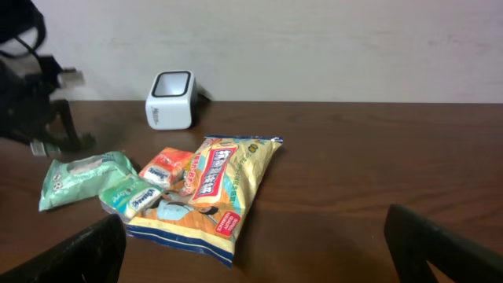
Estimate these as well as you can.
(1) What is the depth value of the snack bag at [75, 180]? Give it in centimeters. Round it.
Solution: 34 cm
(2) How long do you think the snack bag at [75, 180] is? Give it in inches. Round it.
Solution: 5 in
